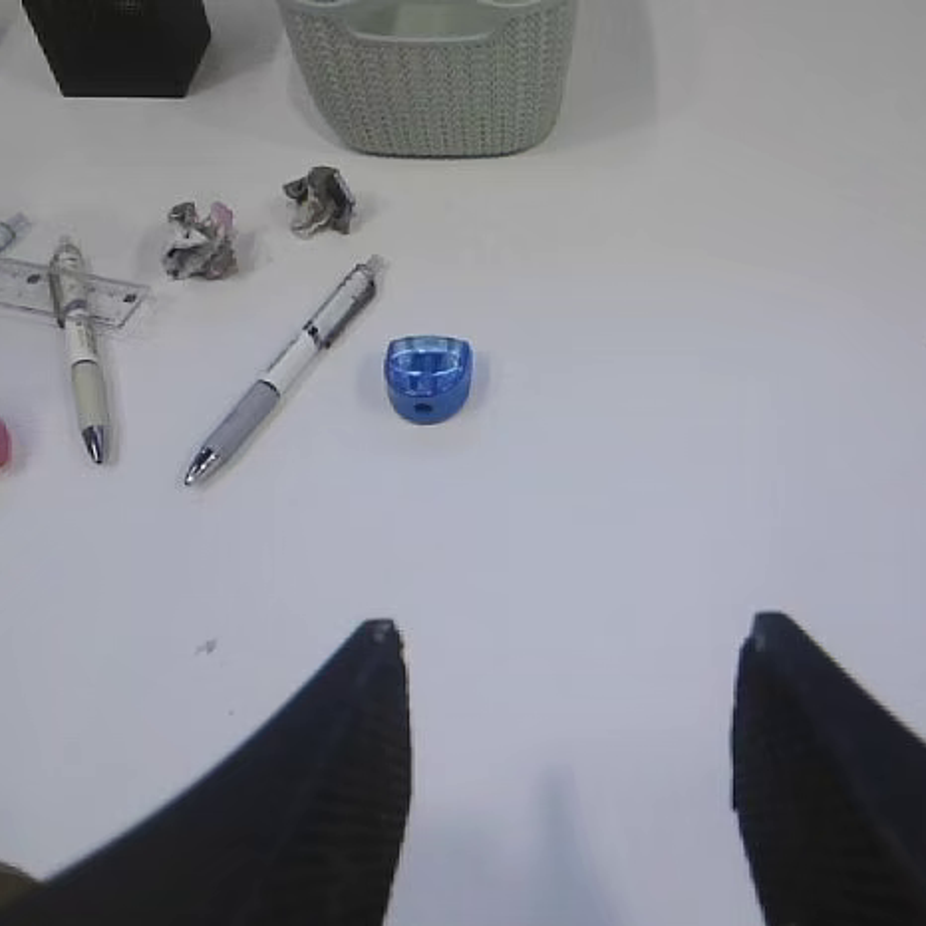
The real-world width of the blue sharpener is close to 35 mm.
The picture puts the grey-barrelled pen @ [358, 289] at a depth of 464 mm.
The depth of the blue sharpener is 426 mm.
